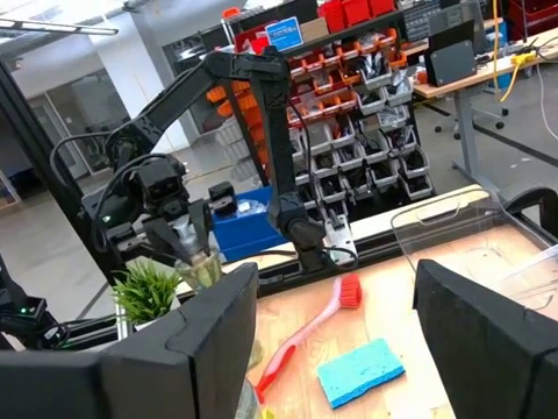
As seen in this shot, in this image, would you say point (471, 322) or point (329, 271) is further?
point (329, 271)

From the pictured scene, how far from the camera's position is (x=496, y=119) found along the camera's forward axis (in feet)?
11.159

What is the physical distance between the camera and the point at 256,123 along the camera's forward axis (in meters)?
2.715

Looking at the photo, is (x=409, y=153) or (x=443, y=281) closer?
(x=443, y=281)

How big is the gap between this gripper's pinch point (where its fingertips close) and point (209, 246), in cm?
42.8

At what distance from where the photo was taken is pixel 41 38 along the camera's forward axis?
509.0cm

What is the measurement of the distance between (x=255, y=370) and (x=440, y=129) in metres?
3.742

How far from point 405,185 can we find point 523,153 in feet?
3.697

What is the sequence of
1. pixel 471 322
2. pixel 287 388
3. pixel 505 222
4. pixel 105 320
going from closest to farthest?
pixel 471 322, pixel 287 388, pixel 505 222, pixel 105 320

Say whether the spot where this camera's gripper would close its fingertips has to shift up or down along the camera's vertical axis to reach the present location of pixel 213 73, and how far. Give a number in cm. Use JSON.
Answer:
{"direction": "up", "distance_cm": 22.7}

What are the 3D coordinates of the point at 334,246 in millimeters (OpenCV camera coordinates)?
(114, 75, 764)

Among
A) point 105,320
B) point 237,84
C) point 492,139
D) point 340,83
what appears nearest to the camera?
point 105,320

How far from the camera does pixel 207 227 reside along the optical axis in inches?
20.99

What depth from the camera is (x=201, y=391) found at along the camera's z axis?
0.063 metres

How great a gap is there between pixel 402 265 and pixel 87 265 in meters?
3.442

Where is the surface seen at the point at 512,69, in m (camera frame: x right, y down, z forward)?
(1.291, -0.776, 1.999)

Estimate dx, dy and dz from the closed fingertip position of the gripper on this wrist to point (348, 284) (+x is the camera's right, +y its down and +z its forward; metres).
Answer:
(0.103, 0.109, 0.525)

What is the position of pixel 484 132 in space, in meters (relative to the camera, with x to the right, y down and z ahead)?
(1.889, -0.712, 3.342)

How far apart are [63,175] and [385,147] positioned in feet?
6.486

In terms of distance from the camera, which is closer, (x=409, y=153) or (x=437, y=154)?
(x=409, y=153)

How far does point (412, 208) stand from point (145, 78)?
17.634 feet

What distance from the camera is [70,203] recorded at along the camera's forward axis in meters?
0.662

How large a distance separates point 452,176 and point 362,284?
2.409 m

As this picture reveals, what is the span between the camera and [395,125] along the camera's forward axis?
7.327 ft

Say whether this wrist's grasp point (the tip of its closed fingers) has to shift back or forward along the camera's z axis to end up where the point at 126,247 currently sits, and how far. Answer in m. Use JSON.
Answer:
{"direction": "forward", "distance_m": 0.412}

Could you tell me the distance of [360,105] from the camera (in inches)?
87.12

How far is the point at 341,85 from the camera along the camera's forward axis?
87.26 inches
